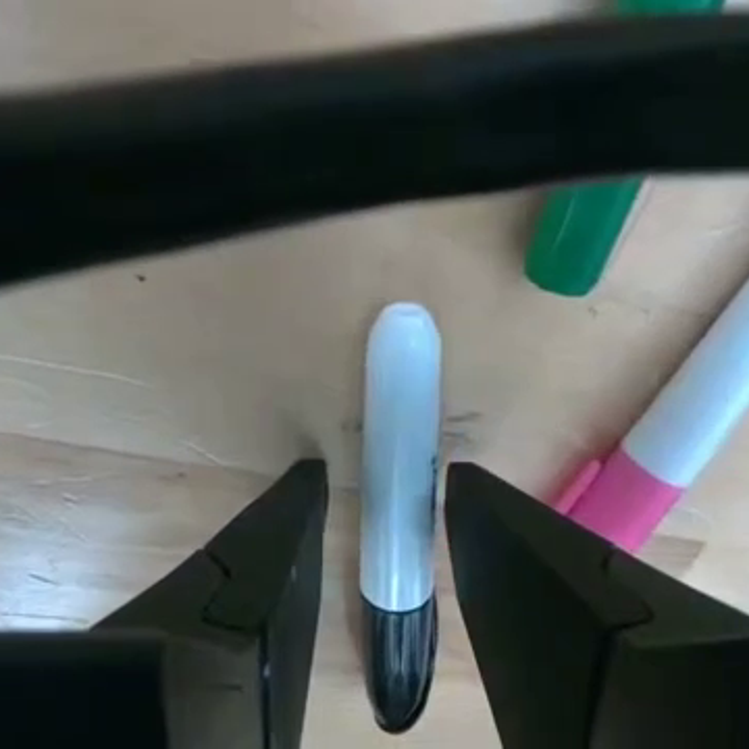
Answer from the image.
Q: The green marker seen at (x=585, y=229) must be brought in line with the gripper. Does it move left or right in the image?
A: Left
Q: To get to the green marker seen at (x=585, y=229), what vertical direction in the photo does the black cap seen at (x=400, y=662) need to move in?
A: Up
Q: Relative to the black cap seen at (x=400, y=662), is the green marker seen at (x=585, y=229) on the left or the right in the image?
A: Right
